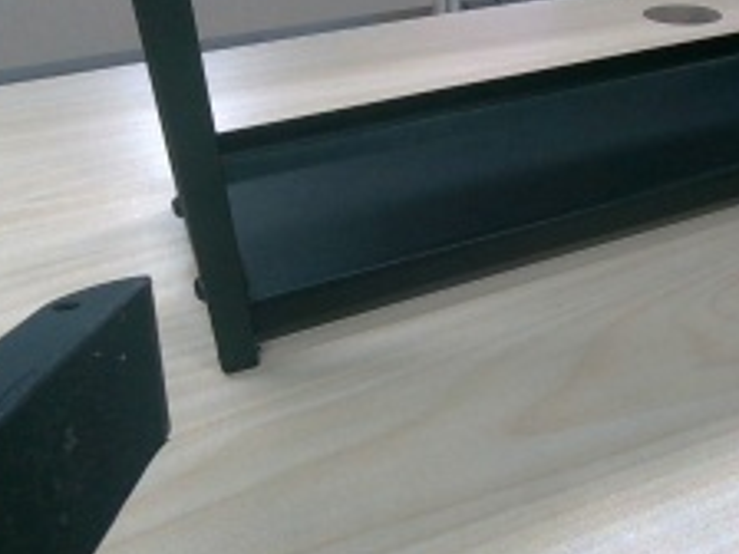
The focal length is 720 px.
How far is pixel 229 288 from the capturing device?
24.5cm

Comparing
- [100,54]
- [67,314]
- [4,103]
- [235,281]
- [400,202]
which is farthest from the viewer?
[100,54]

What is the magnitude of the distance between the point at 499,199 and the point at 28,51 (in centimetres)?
130.7

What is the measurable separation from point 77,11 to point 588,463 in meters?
1.400

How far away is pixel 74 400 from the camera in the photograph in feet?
0.258

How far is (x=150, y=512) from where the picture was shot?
0.212 m

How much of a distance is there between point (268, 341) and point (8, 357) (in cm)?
19.4

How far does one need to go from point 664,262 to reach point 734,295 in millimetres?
32

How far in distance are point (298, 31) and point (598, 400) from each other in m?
1.394

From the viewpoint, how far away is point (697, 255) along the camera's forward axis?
0.941 ft

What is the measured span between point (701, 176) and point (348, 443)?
0.194 metres

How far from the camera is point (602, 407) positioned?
22.4 cm

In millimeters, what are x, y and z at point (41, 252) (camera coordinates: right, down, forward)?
(-151, -12, 347)

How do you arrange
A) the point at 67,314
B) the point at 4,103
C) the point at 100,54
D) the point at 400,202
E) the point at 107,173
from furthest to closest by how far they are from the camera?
the point at 100,54 → the point at 4,103 → the point at 107,173 → the point at 400,202 → the point at 67,314

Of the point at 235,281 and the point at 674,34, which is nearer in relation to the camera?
the point at 235,281

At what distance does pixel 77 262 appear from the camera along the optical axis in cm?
33.7

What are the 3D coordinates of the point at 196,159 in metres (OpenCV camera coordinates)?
(-0.052, -0.035, 0.220)

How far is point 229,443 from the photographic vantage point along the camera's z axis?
231 millimetres

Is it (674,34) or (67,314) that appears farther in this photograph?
(674,34)

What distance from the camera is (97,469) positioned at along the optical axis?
0.083 metres

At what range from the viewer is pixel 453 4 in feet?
5.021

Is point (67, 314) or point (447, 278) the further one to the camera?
point (447, 278)

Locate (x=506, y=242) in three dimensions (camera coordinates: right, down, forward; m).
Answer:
(0.055, -0.014, 0.284)
